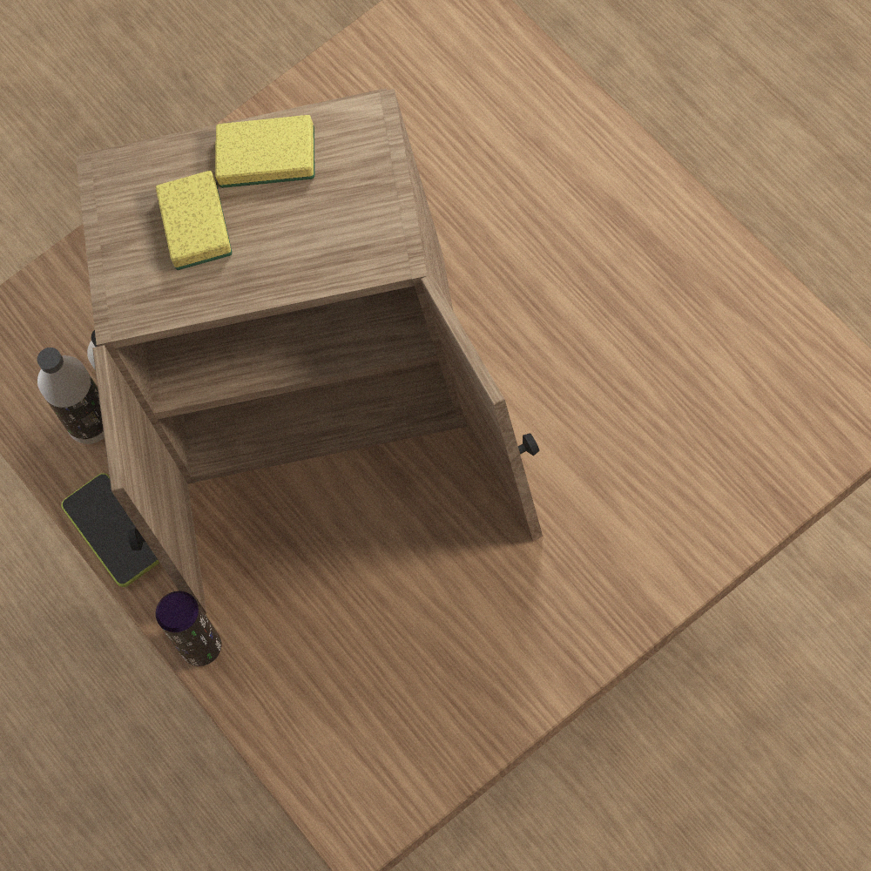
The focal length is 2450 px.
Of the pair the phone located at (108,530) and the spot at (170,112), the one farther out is the spot at (170,112).
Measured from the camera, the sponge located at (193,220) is 2.80 m away.
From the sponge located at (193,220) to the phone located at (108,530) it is 0.52 m.
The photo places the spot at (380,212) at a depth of 2.80 m.
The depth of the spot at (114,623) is 4.11 m.
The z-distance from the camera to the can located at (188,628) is 2.93 m.
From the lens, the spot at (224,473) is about 3.14 m away.
